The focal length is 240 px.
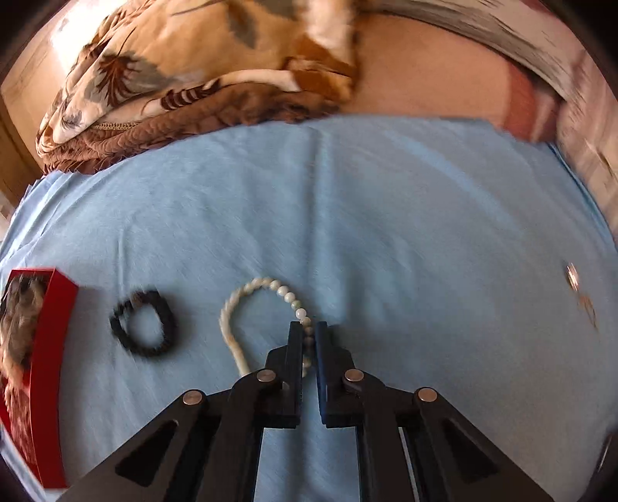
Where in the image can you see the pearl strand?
[247,305]

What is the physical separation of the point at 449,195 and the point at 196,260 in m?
0.200

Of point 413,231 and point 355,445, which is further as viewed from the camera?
point 413,231

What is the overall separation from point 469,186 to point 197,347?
0.802ft

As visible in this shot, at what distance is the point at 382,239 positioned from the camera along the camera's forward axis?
0.147 m

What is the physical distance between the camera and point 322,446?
0.093 meters

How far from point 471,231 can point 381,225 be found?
0.072 meters

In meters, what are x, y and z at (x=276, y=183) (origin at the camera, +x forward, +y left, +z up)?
(0.182, 0.023, 0.066)

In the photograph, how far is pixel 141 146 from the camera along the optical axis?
10.13 inches

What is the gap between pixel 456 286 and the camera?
125 mm

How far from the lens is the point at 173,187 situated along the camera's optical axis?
0.655 ft

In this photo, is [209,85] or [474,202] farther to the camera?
[209,85]

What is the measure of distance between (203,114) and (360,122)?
194 millimetres

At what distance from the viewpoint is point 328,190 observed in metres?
0.172

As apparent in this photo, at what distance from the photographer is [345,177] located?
0.179m

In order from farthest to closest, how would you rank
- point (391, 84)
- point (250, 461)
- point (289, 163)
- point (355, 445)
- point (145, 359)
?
point (391, 84) → point (289, 163) → point (145, 359) → point (355, 445) → point (250, 461)

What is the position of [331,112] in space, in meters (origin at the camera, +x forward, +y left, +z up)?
(0.246, -0.032, 0.189)

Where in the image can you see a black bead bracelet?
(145, 326)

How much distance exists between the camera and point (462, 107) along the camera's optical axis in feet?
0.741
